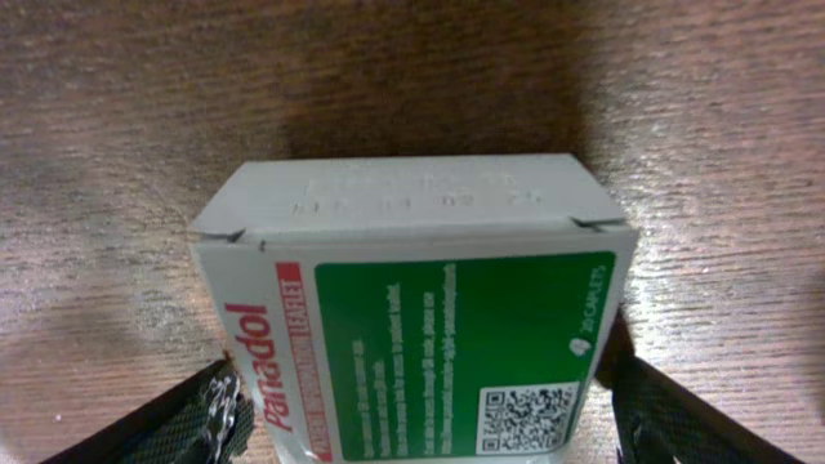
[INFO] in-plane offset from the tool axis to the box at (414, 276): 1 millimetre right, 47 millimetres up
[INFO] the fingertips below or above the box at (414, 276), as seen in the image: below
